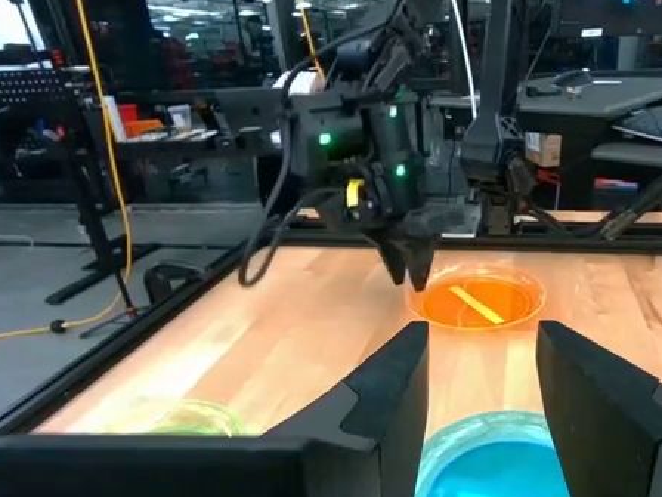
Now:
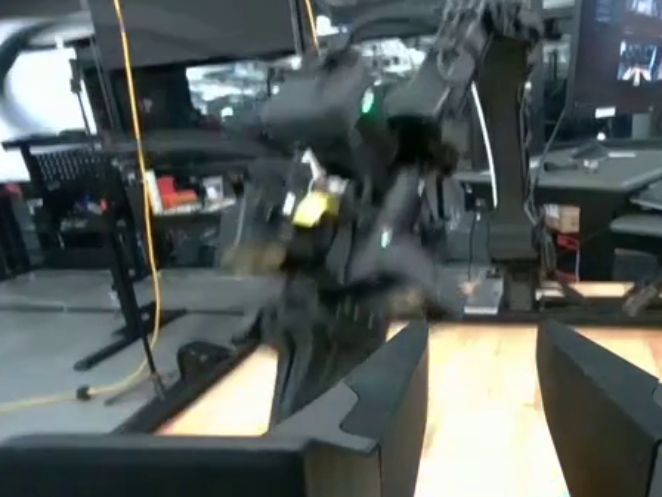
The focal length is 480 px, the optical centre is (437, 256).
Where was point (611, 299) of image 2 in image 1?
[589, 224]
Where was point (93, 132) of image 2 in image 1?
[40, 49]
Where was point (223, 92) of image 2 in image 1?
[186, 13]
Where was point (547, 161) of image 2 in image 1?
[530, 87]
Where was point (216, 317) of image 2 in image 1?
[191, 251]
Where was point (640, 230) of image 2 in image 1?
[621, 157]
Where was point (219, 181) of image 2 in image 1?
[185, 108]
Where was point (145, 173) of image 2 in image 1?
[103, 98]
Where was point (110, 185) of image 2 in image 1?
[65, 109]
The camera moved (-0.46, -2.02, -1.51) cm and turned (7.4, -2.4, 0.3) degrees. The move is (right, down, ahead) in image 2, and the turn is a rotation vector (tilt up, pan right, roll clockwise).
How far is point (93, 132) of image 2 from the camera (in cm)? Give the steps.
Match in image 1: (40, 49)
Lens distortion: small
Without the rotation = (40, 49) rotated by (-7.4, 2.4, -0.3) degrees = (88, 126)
Shift in y = 126 - 132 = -6 px, too small to triangulate
Depth by eye ~ 199.1 cm
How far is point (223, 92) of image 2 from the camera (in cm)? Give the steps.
Match in image 1: (186, 13)
Lens distortion: small
Without the rotation = (186, 13) rotated by (-7.4, 2.4, -0.3) degrees = (222, 92)
Shift in x = 222 - 223 = -1 px, too small to triangulate
Depth by eye ~ 345.2 cm
